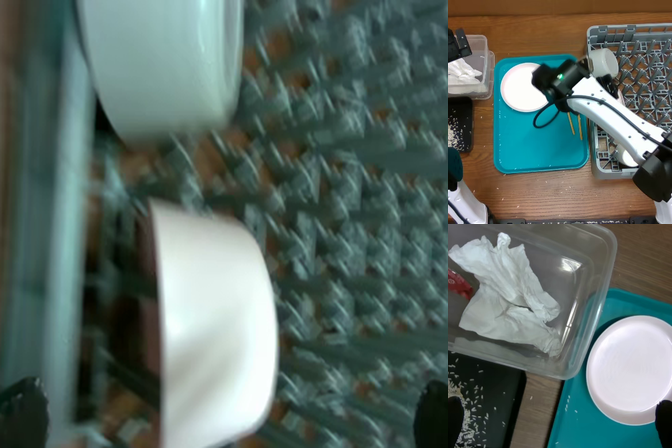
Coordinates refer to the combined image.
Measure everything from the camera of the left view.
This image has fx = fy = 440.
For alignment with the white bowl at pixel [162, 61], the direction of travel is left.
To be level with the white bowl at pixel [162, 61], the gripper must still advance 10.6 cm.
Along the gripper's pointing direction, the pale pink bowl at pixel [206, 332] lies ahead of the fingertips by 6.2 cm.
